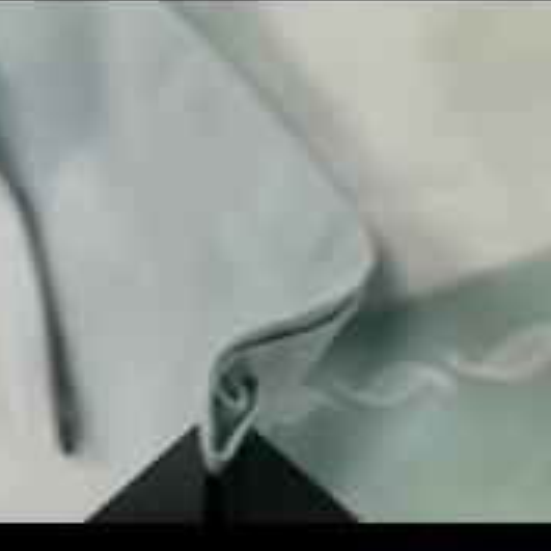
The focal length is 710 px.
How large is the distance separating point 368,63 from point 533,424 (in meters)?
0.095

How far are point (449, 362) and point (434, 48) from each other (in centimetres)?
7.6

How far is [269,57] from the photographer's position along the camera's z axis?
0.187 metres

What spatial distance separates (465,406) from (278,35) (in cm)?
10.6

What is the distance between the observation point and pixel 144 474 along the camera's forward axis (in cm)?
14.9

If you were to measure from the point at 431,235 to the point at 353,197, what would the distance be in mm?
22

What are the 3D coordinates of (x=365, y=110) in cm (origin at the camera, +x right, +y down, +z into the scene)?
(2.2, -4.0, 17.7)

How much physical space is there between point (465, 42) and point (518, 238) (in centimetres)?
4.4

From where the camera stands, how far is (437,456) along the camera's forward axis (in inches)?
7.71

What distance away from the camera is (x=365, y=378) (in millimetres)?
201

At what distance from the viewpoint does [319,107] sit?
0.600ft

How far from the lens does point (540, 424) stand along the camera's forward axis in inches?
6.94

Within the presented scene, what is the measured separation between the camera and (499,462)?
185 millimetres

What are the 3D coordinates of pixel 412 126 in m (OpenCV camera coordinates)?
(0.032, -0.035, 0.171)

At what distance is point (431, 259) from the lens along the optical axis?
17.9 centimetres

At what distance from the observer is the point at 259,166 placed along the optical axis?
19.7 cm

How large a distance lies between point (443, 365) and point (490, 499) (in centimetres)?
3.8

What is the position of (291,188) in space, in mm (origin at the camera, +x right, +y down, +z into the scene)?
(4, -23, 194)
